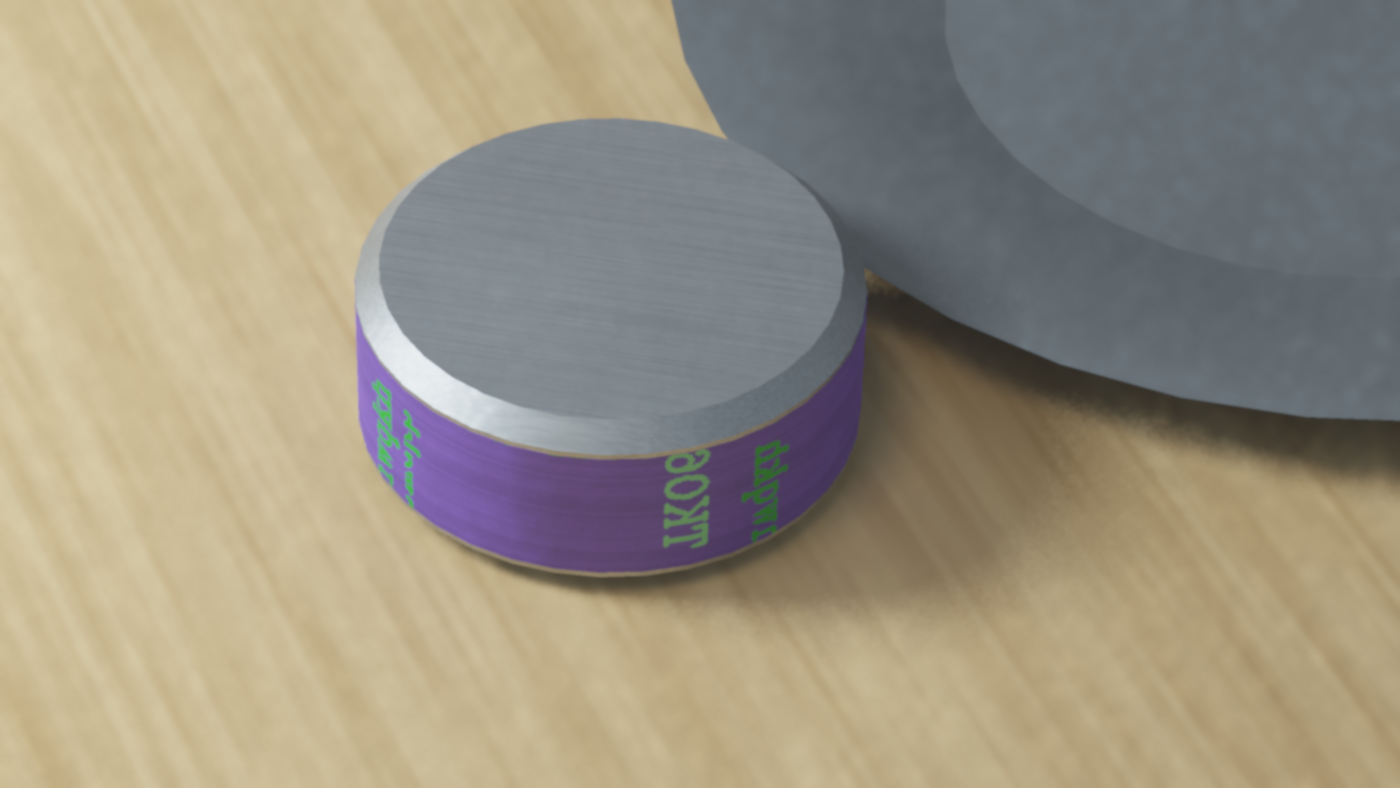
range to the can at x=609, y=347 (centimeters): 83
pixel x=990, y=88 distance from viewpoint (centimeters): 94
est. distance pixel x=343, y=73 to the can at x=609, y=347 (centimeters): 13
